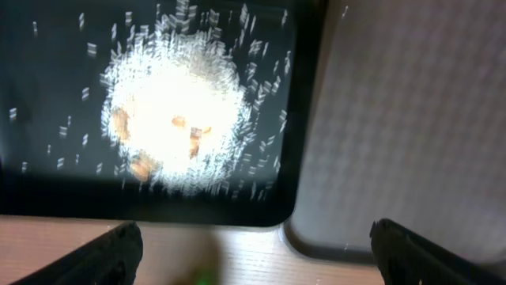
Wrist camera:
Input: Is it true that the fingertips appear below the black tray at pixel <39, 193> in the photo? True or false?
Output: True
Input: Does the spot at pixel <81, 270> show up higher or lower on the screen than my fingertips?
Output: Lower
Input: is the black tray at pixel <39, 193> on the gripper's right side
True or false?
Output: False
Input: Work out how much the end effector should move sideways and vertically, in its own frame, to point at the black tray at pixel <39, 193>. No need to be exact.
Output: 19 cm left, then 7 cm down
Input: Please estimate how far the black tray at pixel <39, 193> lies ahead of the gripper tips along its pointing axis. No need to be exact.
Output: Around 11 cm
